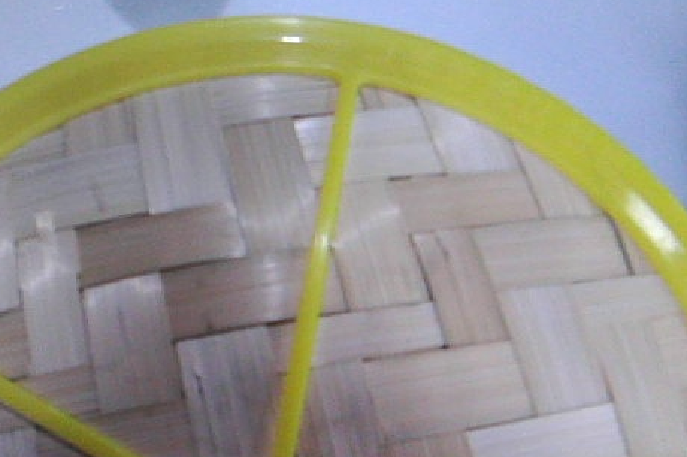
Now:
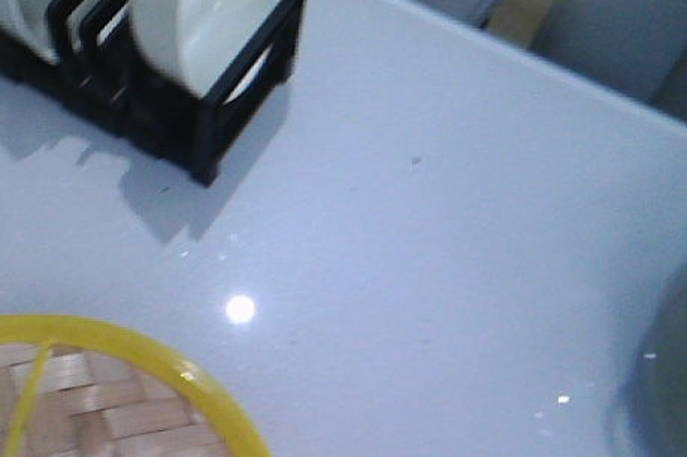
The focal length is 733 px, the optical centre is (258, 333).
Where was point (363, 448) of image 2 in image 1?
hidden
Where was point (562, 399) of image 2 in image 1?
hidden
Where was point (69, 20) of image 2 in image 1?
out of view
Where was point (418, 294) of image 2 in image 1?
hidden
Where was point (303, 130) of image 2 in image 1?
out of view
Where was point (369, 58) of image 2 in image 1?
out of view
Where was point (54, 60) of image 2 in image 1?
out of view
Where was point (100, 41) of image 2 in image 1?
out of view
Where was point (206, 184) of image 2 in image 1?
out of view
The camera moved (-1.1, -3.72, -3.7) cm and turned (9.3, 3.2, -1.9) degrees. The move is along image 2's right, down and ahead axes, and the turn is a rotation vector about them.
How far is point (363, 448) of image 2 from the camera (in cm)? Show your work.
Match in image 1: hidden, so can't triangulate
Estimated depth ~ 43.8 cm
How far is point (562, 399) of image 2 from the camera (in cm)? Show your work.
Match in image 1: hidden, so can't triangulate
Estimated depth ~ 46.2 cm
